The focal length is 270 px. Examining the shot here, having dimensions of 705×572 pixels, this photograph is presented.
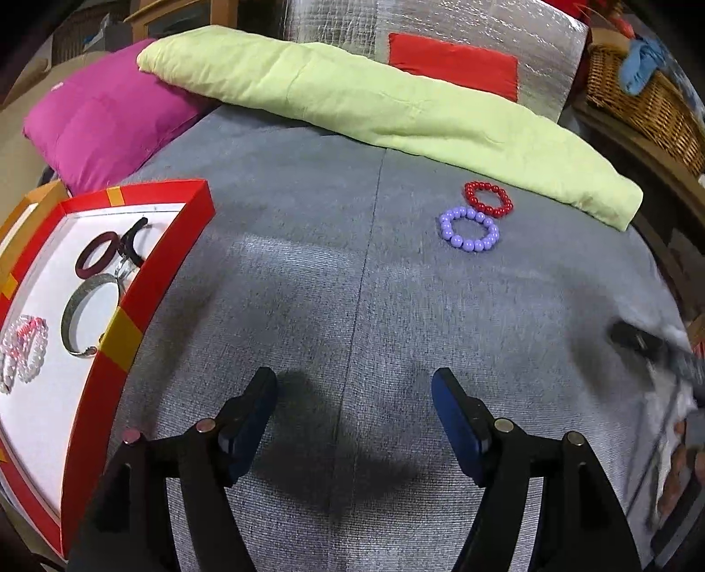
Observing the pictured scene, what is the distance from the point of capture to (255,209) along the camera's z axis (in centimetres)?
19.5

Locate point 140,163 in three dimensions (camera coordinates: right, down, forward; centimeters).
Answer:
(-28.5, -18.6, 24.3)

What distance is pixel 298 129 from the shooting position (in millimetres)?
298

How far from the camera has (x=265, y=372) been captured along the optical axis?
0.11 metres

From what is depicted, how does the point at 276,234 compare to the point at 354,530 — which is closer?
the point at 354,530

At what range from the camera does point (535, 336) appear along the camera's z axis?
14.8 centimetres

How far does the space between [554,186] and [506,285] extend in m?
0.26

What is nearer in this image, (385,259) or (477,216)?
(385,259)

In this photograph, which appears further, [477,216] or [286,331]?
[477,216]

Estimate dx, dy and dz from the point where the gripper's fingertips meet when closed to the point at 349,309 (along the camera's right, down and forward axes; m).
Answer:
(-0.001, -0.030, 0.018)

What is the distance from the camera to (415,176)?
0.835 ft

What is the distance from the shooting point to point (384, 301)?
0.15 meters

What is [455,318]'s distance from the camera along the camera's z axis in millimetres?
152

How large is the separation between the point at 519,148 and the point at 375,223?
28.9 centimetres

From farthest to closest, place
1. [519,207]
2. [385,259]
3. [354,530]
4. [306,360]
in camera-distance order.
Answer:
[519,207] > [385,259] > [306,360] > [354,530]

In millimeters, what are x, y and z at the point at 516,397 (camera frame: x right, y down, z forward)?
(90, 53, 122)

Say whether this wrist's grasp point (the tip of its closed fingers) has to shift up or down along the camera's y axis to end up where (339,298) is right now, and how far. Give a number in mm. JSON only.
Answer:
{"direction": "up", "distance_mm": 37}

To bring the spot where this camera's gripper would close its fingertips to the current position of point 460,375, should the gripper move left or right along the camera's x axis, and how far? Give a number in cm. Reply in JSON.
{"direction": "right", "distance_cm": 5.7}

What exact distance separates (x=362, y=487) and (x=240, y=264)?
14.2cm

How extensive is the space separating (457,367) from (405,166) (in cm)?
22.9

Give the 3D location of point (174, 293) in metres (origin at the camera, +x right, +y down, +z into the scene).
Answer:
(-0.109, -0.005, 0.140)

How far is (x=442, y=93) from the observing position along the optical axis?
0.26 m

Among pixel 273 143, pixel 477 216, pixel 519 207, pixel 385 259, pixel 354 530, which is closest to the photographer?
pixel 354 530

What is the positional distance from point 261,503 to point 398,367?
92 millimetres

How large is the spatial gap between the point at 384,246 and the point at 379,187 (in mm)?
82

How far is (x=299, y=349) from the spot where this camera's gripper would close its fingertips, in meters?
0.03

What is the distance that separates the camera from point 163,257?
129 mm
